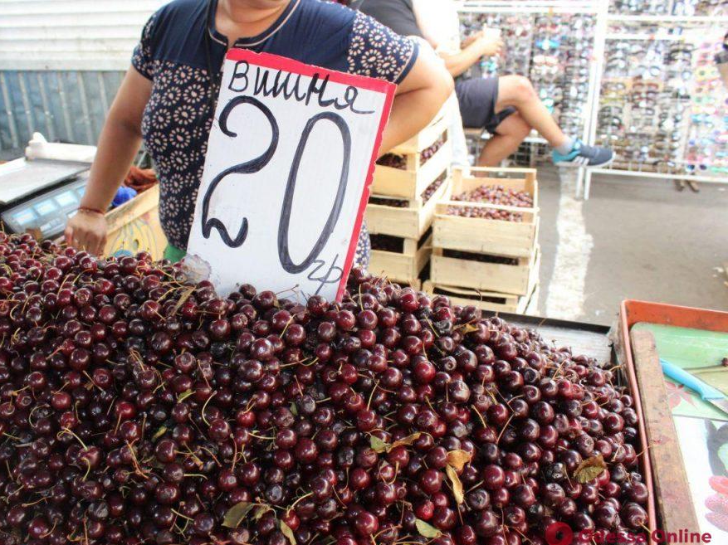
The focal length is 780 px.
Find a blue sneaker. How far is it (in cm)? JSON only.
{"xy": [584, 156], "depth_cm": 360.2}
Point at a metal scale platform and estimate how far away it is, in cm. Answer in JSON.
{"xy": [16, 198], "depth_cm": 203.2}
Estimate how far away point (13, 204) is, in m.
2.059
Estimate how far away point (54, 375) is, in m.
1.166
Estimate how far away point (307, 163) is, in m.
1.218
